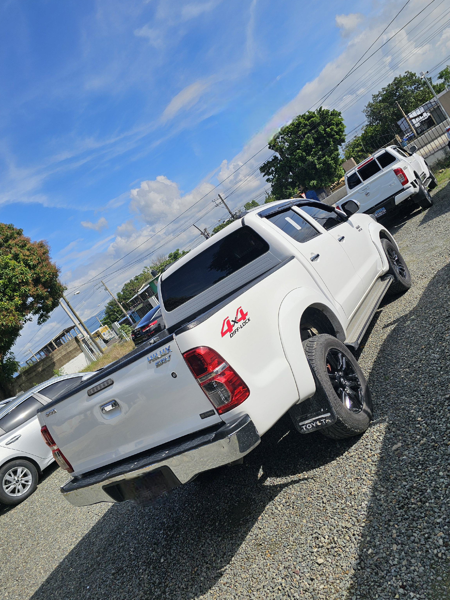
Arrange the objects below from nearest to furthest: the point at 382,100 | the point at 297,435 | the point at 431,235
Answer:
the point at 297,435 < the point at 431,235 < the point at 382,100

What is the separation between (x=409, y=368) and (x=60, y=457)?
10.7ft

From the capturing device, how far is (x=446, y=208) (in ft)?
29.1

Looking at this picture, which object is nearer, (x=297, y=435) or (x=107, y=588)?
(x=107, y=588)

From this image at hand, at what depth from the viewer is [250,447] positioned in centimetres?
244

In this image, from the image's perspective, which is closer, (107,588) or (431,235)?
(107,588)

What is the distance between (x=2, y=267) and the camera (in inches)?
624

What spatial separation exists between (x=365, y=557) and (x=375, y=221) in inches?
195

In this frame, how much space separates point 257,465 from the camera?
3.67 meters

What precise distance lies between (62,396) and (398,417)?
2716 millimetres

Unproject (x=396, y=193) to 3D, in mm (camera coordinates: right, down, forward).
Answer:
(4327, -2691, 9781)

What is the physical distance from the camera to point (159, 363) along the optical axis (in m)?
2.59

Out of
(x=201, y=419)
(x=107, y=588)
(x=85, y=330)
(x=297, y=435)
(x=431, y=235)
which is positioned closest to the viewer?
(x=201, y=419)

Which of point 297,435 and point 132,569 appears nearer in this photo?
point 132,569

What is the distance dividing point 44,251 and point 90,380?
1822 cm

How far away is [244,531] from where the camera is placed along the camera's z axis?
293 centimetres

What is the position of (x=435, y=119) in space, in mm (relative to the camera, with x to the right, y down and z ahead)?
(23967, -20630, 43925)

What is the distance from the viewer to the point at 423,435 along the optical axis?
9.24 ft

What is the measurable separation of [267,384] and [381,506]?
39.7 inches

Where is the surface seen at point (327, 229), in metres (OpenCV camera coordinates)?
(1.21, -0.83, 4.60)

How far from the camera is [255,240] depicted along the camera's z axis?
3.94 m

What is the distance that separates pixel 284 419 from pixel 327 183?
44.7m

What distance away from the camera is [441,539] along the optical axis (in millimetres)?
2071
